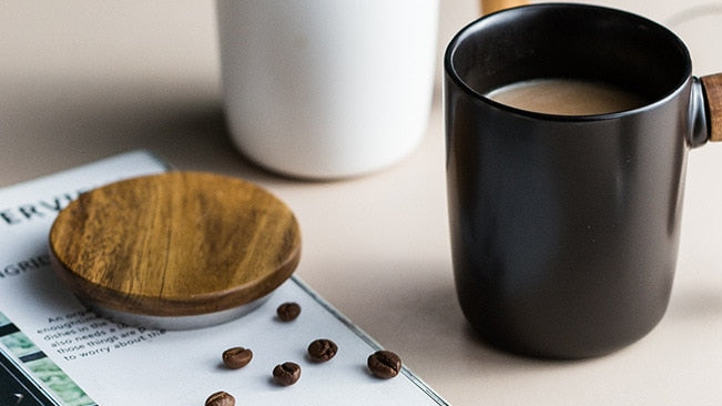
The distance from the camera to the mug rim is 74.5cm.
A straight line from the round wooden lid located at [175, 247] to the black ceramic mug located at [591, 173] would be 15.7cm long.
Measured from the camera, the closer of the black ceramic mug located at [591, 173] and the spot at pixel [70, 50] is the black ceramic mug located at [591, 173].
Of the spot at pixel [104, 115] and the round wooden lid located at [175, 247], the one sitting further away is the spot at pixel [104, 115].
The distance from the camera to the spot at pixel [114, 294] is 71.5cm.
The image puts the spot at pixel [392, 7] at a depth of 79.5cm.
